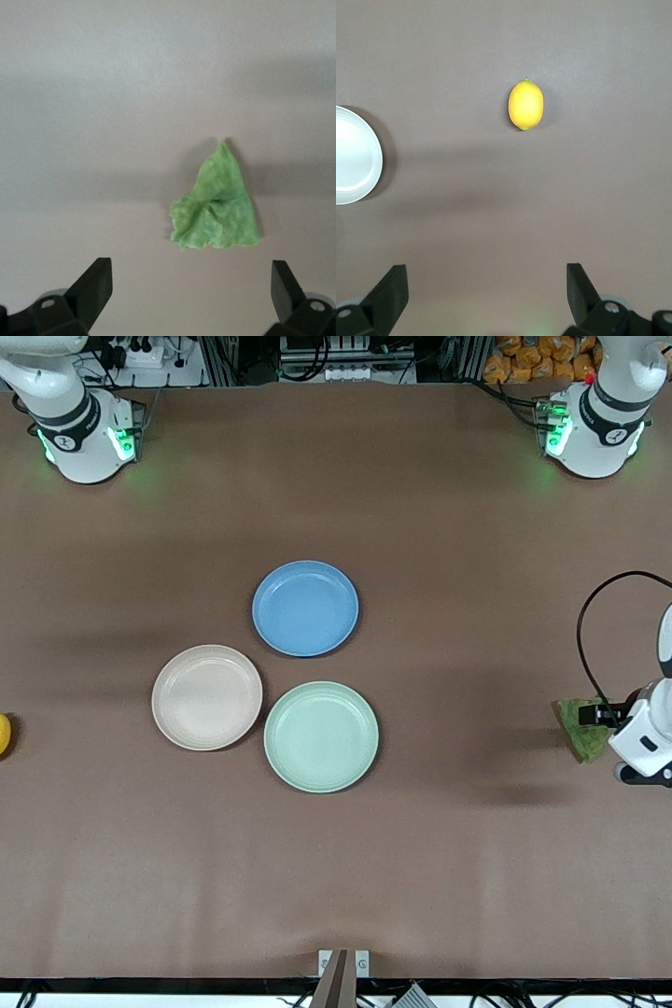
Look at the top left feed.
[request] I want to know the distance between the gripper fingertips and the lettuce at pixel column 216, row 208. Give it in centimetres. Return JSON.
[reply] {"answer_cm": 11.8}
